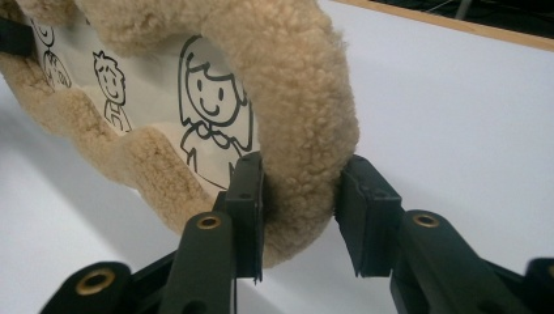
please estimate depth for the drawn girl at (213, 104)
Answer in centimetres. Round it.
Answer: Approx. 11 cm
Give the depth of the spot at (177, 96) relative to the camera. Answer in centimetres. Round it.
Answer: Approx. 13 cm
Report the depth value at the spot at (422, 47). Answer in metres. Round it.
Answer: Approx. 0.33 m
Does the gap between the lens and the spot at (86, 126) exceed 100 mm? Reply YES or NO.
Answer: YES
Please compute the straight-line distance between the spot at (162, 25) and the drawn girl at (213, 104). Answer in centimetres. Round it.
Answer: Approx. 3 cm
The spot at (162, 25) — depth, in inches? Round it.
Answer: Approx. 4 in
